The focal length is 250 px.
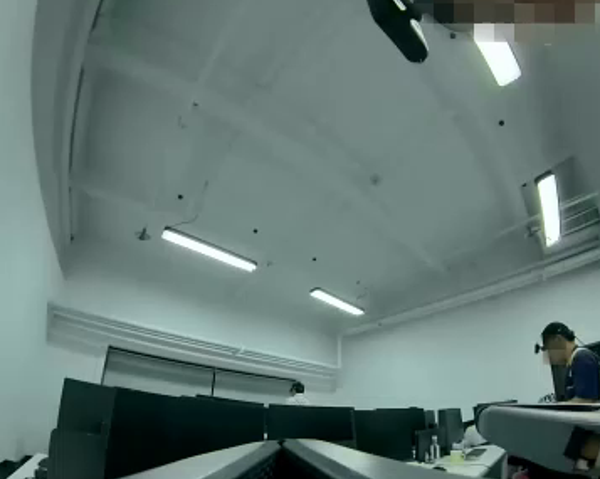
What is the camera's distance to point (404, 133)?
253.3 centimetres

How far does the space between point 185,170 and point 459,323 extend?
4645 millimetres

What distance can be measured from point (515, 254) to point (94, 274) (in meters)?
6.444

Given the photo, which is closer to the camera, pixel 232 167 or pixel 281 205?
pixel 232 167

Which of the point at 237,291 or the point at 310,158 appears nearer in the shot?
the point at 310,158

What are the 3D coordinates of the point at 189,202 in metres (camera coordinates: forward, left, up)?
(3.106, 1.369, 0.507)

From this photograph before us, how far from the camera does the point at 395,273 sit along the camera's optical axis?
13.878 ft

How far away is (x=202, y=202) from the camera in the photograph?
3118 millimetres

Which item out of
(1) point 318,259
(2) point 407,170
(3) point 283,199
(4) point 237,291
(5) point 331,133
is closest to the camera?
(5) point 331,133

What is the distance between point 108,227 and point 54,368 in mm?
2087

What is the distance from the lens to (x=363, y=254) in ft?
12.798

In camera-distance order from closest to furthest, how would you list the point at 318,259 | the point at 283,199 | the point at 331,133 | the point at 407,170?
the point at 331,133
the point at 407,170
the point at 283,199
the point at 318,259

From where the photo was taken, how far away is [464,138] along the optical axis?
2.506m

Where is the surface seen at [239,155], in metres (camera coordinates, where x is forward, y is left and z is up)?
(2.701, 0.620, 0.901)

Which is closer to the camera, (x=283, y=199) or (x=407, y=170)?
(x=407, y=170)

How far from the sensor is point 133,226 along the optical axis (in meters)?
3.251

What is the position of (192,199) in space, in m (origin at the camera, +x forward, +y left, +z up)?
(3.067, 1.305, 0.538)

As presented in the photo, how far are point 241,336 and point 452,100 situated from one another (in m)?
4.227

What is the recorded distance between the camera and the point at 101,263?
319.7 cm

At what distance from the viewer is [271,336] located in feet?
14.157

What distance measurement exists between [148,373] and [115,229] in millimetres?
2238

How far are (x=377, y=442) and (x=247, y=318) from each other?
137.90 inches

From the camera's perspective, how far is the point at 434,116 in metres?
2.386
